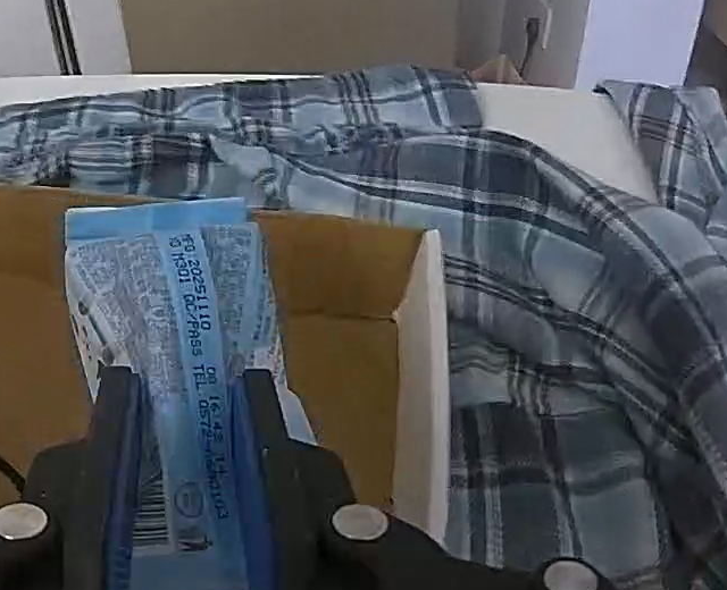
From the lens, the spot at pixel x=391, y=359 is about 8.8 inches away.
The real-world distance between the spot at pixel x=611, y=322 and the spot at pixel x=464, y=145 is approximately 3.8 inches.
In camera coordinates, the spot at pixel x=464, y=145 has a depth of 10.6 inches.
